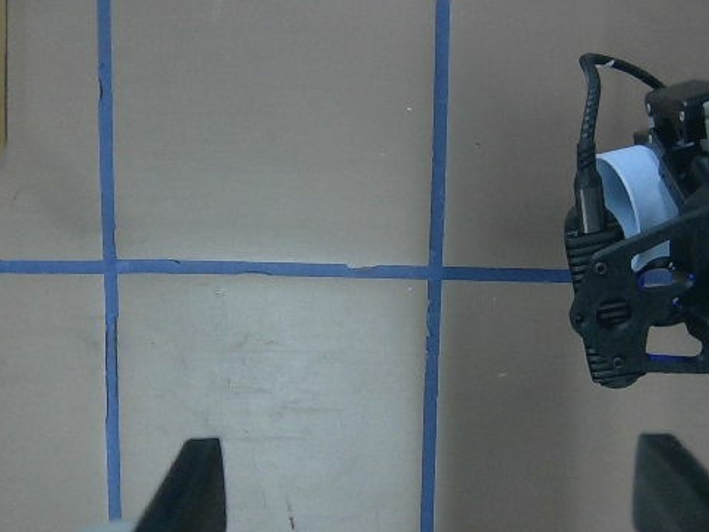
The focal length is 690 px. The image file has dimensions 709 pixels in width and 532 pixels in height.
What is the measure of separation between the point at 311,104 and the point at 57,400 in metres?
0.293

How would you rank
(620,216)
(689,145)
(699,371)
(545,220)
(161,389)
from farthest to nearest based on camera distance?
(161,389)
(545,220)
(620,216)
(689,145)
(699,371)

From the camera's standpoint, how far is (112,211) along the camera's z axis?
1.665 feet

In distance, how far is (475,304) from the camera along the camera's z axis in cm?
49.1

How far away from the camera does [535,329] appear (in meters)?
0.489

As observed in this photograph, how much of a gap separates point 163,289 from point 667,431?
384 mm

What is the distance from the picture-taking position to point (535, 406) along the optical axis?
1.625 ft

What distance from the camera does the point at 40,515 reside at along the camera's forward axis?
536mm

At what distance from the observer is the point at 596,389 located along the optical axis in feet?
1.607

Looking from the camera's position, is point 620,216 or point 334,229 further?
point 334,229

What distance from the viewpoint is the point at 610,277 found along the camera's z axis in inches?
11.77

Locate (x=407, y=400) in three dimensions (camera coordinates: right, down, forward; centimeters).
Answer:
(4.0, 10.0, 50.3)

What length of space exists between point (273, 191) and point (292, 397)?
153 millimetres

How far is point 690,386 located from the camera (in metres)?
0.484

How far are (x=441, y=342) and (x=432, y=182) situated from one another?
11.6 centimetres

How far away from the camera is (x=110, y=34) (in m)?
0.495

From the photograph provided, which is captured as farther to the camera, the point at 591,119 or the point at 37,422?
the point at 37,422

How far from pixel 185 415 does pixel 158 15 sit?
290 mm

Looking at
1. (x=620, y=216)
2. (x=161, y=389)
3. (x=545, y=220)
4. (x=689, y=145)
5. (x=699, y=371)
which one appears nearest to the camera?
(x=699, y=371)

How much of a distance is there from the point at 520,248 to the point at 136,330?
28.8 centimetres

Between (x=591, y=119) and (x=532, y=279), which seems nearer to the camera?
(x=591, y=119)

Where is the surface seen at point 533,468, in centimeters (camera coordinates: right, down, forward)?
(13.3, 15.0, 50.0)

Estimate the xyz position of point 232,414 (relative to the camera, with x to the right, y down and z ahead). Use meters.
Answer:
(-0.092, 0.111, 0.515)
